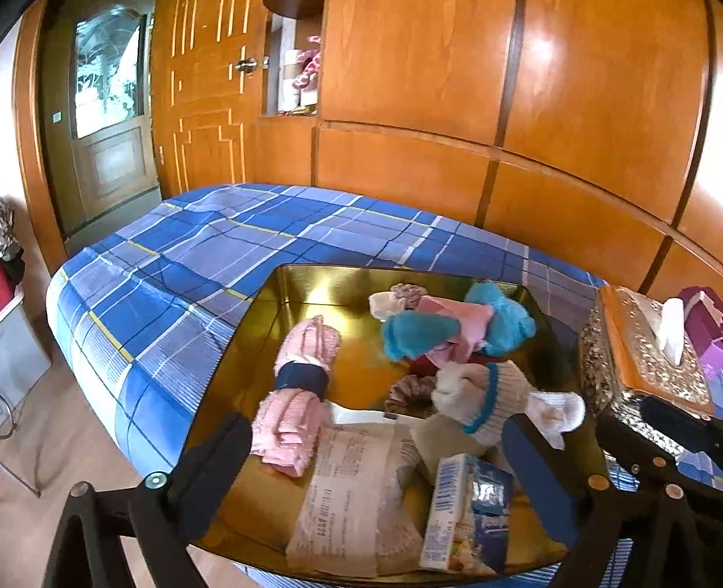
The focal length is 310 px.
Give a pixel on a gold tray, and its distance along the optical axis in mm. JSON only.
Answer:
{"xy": [297, 295], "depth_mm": 341}

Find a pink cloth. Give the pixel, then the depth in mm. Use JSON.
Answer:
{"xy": [475, 323], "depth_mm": 227}

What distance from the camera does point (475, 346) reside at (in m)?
0.231

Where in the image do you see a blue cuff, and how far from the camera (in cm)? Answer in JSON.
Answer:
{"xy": [492, 387], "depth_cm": 16.4}

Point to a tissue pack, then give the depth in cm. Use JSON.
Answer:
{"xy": [473, 513], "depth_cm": 13.1}

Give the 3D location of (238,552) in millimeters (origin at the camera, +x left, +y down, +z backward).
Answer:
(83, 161, -135)

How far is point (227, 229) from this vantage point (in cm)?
50.7

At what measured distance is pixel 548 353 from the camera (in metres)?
0.248

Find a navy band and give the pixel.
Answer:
(297, 376)

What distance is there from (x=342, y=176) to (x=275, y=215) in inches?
7.69

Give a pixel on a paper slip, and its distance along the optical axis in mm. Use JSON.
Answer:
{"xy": [347, 497], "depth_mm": 147}

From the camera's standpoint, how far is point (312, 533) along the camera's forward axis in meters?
0.134

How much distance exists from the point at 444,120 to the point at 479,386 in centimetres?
50.9

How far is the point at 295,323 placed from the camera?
1.064ft

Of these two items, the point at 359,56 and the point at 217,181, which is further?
the point at 217,181

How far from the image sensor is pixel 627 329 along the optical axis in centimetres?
19.1

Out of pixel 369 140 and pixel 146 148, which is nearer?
pixel 369 140

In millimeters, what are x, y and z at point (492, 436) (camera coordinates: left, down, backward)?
(-80, 85, -163)

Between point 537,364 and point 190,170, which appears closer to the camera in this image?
point 537,364

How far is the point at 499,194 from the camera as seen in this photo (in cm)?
52.2

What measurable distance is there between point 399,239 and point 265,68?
1.064 m

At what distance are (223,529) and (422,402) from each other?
0.575 feet

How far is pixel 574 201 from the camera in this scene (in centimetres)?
45.0
